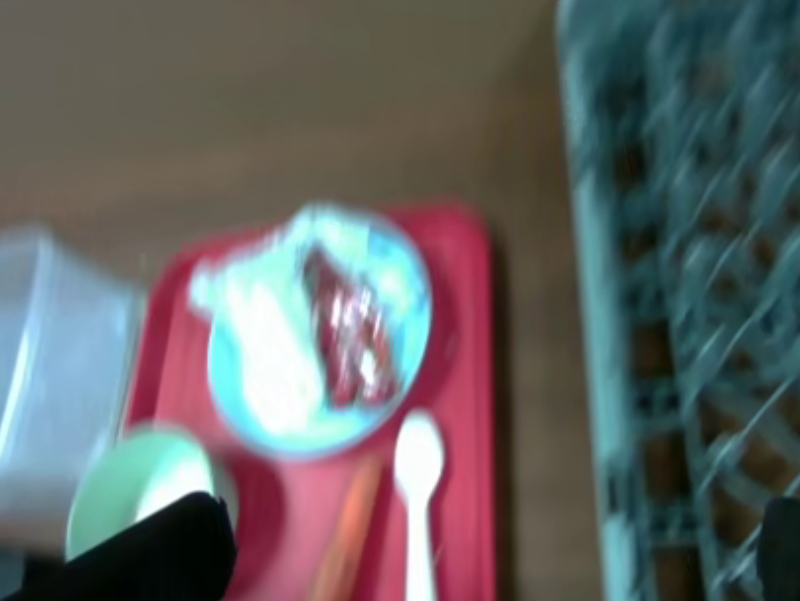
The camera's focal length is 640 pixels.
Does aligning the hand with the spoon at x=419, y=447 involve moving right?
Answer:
no
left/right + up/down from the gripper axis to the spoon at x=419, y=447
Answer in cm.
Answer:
left: 4.9, then down: 20.6
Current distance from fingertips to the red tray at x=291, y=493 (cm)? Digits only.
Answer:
40.5
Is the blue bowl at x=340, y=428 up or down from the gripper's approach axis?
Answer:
down
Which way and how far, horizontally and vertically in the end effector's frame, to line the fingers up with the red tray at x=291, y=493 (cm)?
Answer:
left: 14.4, then down: 25.1
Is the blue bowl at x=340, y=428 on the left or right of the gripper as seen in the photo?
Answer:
left
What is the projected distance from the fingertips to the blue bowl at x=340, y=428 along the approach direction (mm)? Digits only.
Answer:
302
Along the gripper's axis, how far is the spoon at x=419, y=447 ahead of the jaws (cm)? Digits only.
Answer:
27.9
